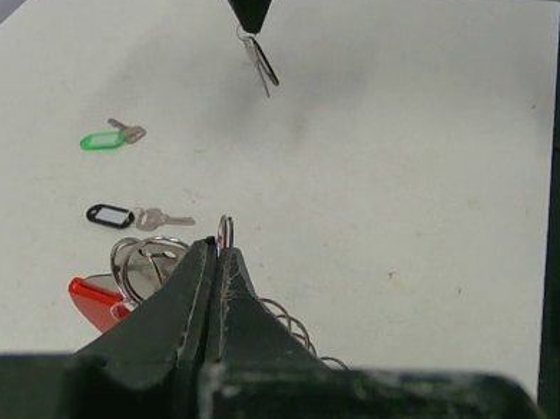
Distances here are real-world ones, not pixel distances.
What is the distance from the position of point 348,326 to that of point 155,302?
0.333m

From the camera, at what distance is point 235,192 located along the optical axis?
51.1cm

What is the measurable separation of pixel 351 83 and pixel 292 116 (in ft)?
0.256

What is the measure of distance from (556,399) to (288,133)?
0.314m

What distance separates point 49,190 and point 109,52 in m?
0.232

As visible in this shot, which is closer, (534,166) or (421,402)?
(421,402)

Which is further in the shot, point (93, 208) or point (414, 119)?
point (414, 119)

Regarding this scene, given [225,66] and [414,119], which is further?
[225,66]

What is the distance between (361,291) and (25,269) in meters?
0.285

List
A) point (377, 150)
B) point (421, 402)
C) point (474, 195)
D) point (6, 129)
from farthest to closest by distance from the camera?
point (6, 129) → point (377, 150) → point (474, 195) → point (421, 402)

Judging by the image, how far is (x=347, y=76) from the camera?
606mm

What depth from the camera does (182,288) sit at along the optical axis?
109 mm

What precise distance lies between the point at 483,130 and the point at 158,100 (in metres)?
0.333

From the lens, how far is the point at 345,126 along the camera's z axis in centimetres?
55.6

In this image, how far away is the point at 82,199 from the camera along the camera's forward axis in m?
0.521

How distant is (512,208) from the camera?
0.479 metres

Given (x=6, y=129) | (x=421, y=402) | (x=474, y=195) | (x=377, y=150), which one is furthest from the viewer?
(x=6, y=129)

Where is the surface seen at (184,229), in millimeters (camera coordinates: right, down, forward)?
(-84, 17, 488)

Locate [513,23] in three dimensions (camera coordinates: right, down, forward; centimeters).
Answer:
(26.2, -21.0, 64.6)

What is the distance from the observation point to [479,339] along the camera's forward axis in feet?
1.332

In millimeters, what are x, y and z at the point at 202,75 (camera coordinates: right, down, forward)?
(-88, -153, 631)

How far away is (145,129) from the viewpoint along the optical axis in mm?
578

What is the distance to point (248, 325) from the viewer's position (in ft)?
0.298
